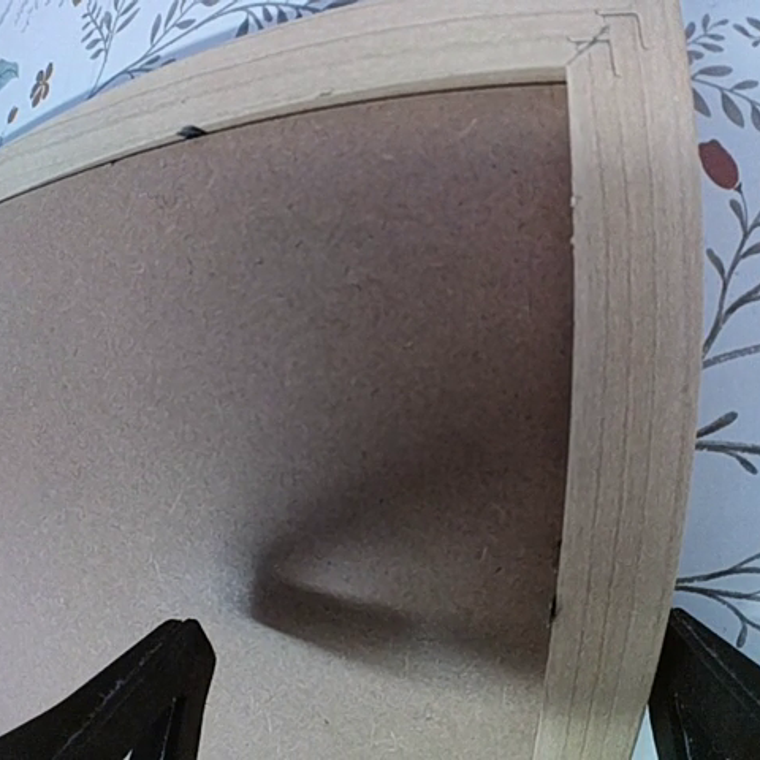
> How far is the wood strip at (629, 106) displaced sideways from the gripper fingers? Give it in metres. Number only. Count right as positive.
0.033
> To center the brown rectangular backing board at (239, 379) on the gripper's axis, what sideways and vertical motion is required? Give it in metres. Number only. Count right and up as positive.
-0.037, 0.042
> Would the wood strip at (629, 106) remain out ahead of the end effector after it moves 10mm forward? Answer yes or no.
yes
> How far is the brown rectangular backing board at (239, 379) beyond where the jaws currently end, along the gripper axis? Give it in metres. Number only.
0.032
